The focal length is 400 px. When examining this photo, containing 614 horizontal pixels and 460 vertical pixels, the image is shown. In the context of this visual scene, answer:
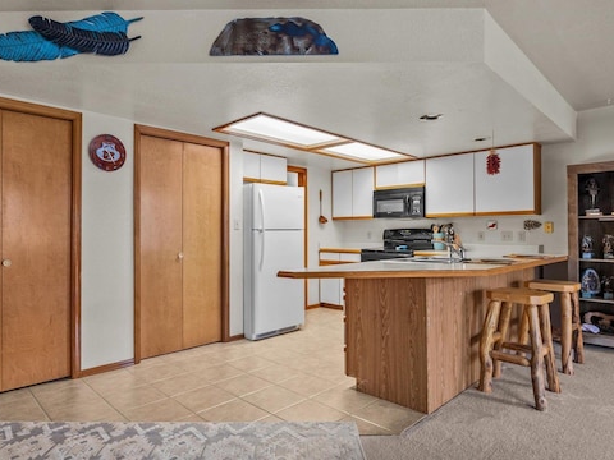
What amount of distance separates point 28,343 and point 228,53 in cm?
253

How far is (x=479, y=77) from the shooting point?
2.50 m

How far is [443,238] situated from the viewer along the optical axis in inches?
202

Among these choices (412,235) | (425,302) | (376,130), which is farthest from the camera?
(412,235)

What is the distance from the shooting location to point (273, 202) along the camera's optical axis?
4.37m

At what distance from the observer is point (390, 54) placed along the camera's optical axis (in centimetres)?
227

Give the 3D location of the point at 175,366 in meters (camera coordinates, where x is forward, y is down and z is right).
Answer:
(3.40, 1.17, -1.13)

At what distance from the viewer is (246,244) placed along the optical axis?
4361 millimetres

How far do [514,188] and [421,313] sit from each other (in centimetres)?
253

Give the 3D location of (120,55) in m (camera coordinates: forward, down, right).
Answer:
(2.20, -0.98, -1.05)

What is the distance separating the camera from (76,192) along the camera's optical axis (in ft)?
10.00

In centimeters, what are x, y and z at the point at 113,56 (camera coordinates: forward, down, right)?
(220, -98, -110)

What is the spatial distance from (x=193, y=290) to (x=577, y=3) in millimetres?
3565

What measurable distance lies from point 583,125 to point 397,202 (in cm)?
206

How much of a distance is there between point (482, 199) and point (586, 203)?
93 centimetres

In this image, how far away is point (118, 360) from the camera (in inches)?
130

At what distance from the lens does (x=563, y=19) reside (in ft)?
8.07

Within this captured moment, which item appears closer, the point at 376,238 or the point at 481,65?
the point at 481,65

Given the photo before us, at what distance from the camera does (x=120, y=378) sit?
3.07 m

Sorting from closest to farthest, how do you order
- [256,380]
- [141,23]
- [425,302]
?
[141,23] < [425,302] < [256,380]

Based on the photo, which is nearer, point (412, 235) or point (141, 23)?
point (141, 23)

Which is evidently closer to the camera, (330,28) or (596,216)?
(330,28)

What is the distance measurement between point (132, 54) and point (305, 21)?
0.98 metres
